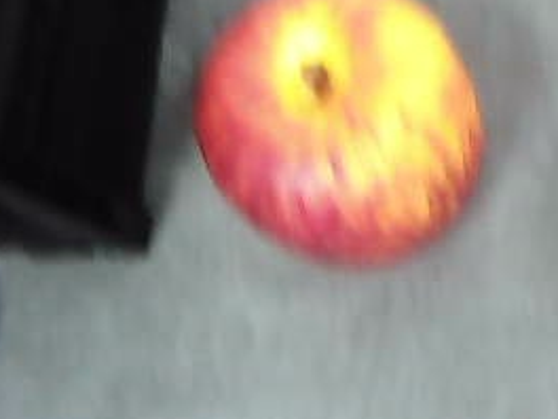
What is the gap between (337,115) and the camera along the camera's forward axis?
0.23 meters

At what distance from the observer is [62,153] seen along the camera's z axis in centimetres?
27.7

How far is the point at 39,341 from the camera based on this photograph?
0.32 metres

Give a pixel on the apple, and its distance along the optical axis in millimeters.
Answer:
(343, 119), 228 millimeters

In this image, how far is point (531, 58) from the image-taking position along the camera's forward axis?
0.926ft

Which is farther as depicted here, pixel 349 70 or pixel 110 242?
pixel 110 242

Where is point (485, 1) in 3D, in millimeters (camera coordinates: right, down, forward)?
(65, -66, 293)

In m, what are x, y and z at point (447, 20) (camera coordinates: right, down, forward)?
(0.054, -0.060, 0.297)

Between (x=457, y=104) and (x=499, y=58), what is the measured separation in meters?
0.06

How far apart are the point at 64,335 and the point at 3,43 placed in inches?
4.16

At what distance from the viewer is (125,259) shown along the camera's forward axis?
0.32 m

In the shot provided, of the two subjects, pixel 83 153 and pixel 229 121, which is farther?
pixel 83 153

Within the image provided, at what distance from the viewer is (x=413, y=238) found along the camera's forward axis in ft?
0.80

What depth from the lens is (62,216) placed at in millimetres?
275

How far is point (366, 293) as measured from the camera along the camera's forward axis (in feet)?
0.93

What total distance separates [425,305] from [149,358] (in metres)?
0.09

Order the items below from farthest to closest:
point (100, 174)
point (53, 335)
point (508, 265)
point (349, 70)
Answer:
point (53, 335) > point (100, 174) > point (508, 265) > point (349, 70)
